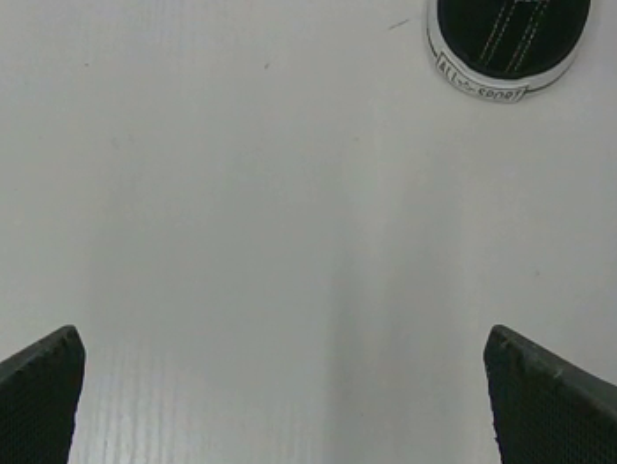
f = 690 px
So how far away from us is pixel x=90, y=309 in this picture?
0.288 meters
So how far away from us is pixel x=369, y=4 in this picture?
0.320 meters
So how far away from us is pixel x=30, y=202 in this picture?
0.304 meters
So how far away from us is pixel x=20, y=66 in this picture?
0.325 meters
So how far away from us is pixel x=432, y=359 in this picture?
0.272 meters
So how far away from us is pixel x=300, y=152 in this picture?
0.301 meters
